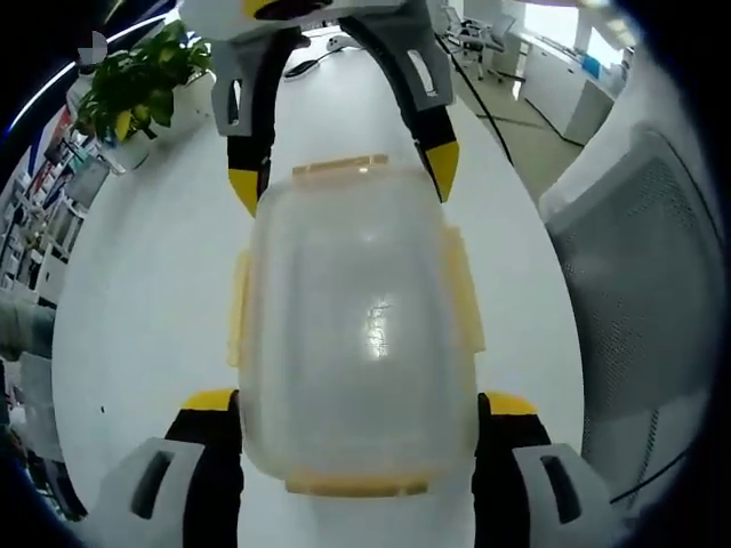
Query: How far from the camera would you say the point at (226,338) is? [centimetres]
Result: 18.3 centimetres
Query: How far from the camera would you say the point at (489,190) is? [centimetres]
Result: 20.6 centimetres
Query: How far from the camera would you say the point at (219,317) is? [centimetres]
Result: 19.1 centimetres
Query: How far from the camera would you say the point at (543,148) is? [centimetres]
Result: 125.1 centimetres
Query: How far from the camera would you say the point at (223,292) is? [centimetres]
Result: 20.1 centimetres
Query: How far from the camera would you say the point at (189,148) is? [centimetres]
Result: 34.0 centimetres
